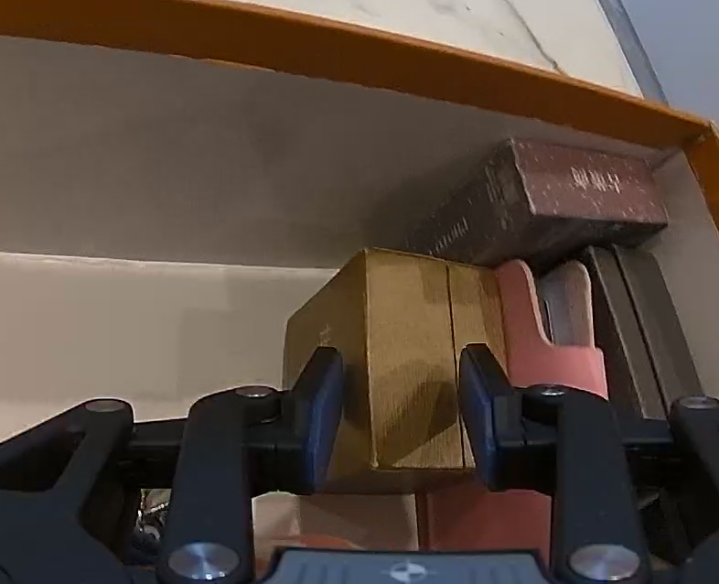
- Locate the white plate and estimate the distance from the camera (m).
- Not found.
- Check whether the distance from the camera to the orange-rimmed storage box @ (239, 27) exceeds 0.2 meters. Write 1 for yes and 0 for no.
- 0
- Between the point at (106, 117) and the point at (678, 232), which is nearer the lens?
- The point at (106, 117).
